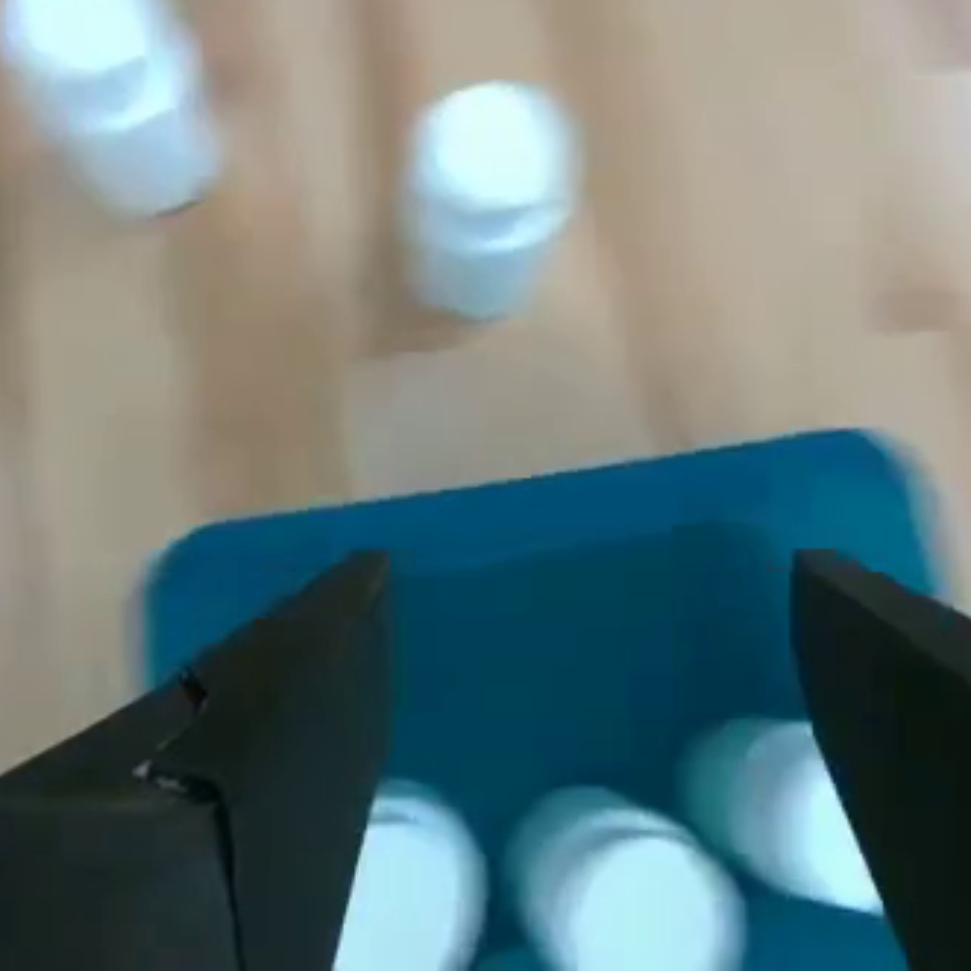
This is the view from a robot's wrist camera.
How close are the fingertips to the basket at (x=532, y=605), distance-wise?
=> 0.172 meters.
